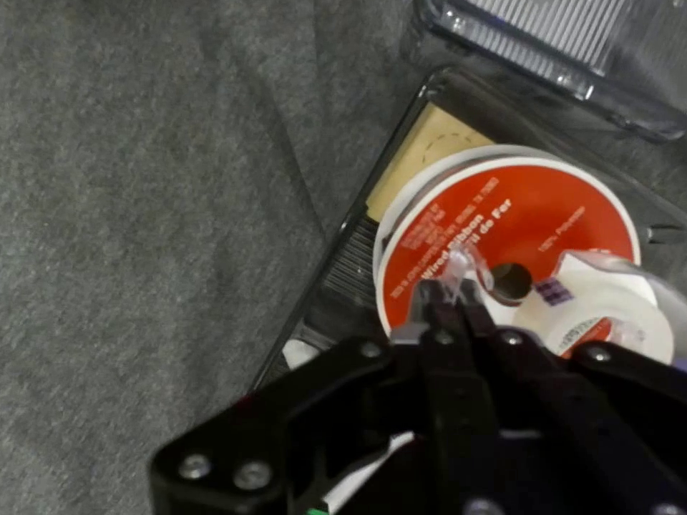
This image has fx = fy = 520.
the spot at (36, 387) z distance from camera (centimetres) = 24.1
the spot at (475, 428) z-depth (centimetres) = 8.8
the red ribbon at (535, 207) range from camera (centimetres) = 18.8
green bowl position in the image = No green bowl in view.
